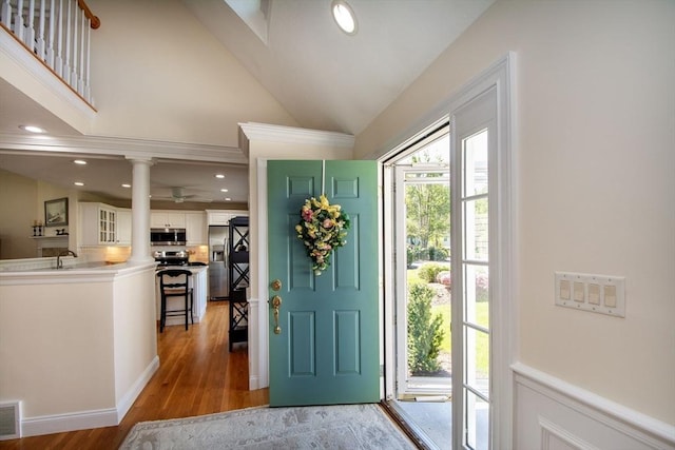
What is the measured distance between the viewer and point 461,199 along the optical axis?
1.54 meters

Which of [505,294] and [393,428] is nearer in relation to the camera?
[505,294]

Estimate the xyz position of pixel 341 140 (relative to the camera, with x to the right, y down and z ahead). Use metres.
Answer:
(0.04, -0.80, 2.98)

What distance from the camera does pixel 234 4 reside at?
2.46 metres

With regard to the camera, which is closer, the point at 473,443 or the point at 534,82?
the point at 534,82

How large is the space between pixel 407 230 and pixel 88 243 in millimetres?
6023

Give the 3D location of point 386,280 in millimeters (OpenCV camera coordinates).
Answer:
(412, 469, 2641)

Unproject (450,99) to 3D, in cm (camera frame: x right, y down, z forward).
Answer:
(56, -62, 156)

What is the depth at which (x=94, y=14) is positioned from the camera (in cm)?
299

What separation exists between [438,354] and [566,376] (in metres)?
1.98

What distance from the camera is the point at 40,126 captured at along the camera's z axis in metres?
2.54

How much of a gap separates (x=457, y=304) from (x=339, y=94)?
73.1 inches

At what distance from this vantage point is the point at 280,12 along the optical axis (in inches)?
89.9

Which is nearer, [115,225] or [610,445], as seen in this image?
[610,445]

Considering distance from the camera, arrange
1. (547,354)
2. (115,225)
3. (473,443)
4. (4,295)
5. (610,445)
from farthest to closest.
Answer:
(115,225)
(4,295)
(473,443)
(547,354)
(610,445)

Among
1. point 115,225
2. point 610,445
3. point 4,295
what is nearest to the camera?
point 610,445

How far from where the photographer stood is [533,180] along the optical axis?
1.14 metres

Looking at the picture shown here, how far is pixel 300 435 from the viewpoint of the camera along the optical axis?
7.09 ft

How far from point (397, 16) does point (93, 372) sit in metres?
3.13

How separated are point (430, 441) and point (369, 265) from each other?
1254 mm

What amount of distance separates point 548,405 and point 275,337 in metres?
1.88

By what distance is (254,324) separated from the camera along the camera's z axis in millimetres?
2867

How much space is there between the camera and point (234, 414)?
7.98 feet
